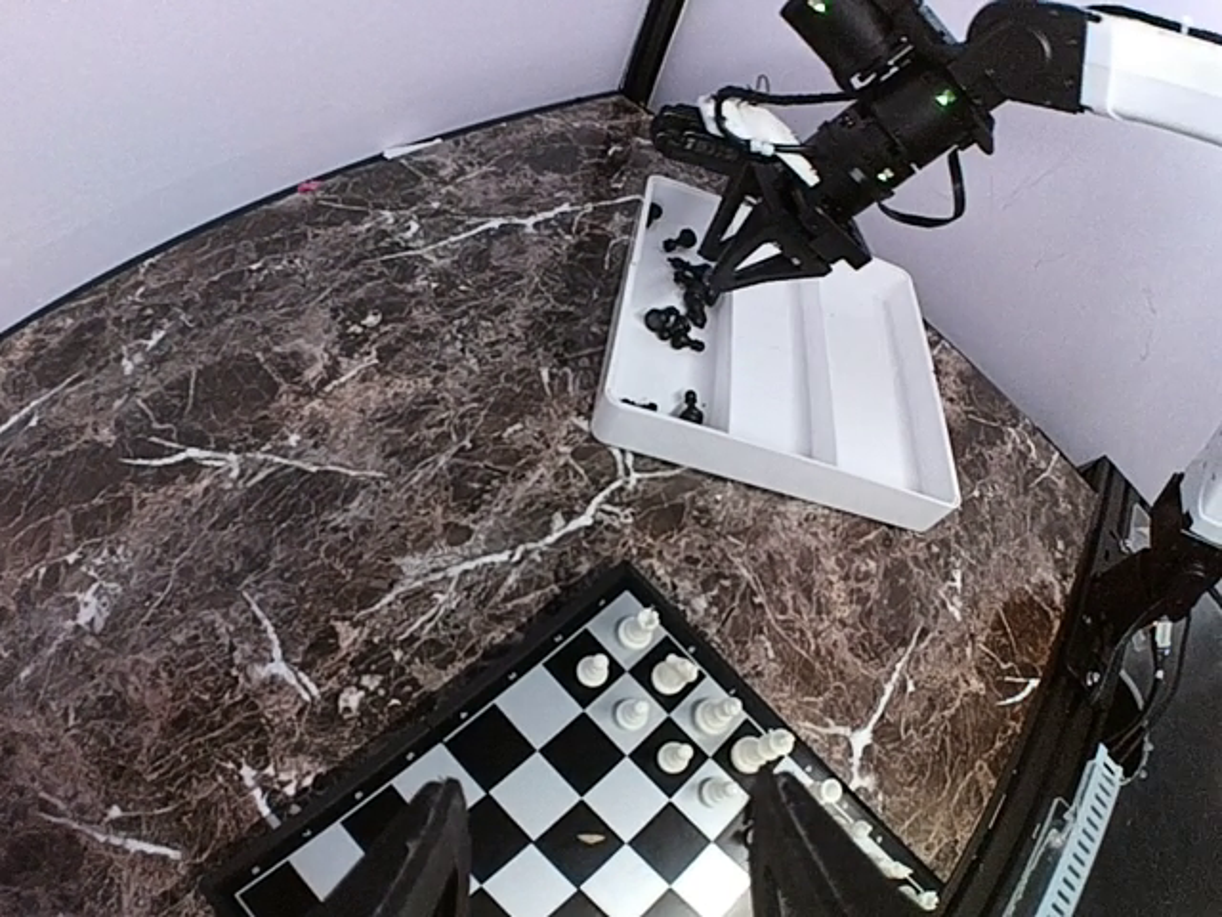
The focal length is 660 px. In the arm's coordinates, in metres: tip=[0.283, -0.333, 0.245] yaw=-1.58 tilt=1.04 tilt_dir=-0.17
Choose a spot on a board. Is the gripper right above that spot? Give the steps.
Board: pixel (583, 831)
Where the gripper would land: (482, 839)
Gap right in the picture ≈ 0.046 m
Gap up in the picture ≈ 0.005 m
Picture right, in the arm's axes = (cos(yaw), sin(yaw)) = (cos(-1.58), sin(-1.58)) = (-0.009, -1.000)
Picture up, in the arm's axes = (-sin(yaw), cos(yaw)) = (1.000, -0.009)
Move = gap right · picture right + gap up · picture up = 0.046 · (-0.009, -1.000) + 0.005 · (1.000, -0.009) = (0.005, -0.046) m
New position = tip + move = (0.283, -0.333) + (0.005, -0.046) = (0.288, -0.379) m
Distance to move = √(0.005² + (-0.046)²) = 0.046 m
Lined up (within 0.02 m)? 0.046 ≥ 0.02, so no
